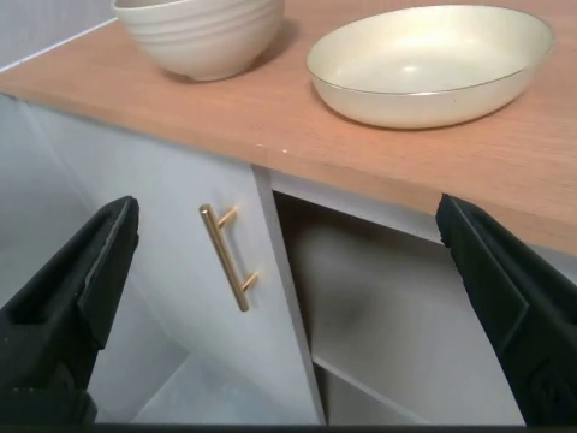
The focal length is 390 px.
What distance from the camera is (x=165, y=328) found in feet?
2.88

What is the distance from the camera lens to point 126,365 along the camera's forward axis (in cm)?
84.0

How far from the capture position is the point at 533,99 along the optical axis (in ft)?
0.82

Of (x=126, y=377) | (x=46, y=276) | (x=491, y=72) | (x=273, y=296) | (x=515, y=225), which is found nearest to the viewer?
(x=46, y=276)

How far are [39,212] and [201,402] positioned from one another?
58.1 cm

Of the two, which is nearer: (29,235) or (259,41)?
(259,41)

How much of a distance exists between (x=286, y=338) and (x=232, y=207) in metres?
0.21

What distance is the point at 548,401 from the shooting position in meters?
0.08

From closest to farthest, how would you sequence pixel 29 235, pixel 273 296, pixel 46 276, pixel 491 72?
pixel 46 276 → pixel 491 72 → pixel 273 296 → pixel 29 235

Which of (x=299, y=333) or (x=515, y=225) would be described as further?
(x=299, y=333)

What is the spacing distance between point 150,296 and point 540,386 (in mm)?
784

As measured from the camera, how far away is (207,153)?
12.60 inches

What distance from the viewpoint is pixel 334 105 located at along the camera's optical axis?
0.818 ft

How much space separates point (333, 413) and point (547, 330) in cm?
73.1

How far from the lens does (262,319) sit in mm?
494

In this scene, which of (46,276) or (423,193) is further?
(423,193)

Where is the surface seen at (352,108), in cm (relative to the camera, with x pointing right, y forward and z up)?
(3.8, 23.8, 6.5)

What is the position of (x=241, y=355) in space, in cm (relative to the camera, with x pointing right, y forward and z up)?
(-8.3, 67.0, -23.9)

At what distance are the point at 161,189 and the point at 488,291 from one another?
1.225 ft

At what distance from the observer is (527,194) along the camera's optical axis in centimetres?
18.6

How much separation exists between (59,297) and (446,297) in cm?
57.2

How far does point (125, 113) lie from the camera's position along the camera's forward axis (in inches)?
12.87

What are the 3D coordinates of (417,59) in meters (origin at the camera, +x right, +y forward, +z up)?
(0.100, 0.312, 0.123)
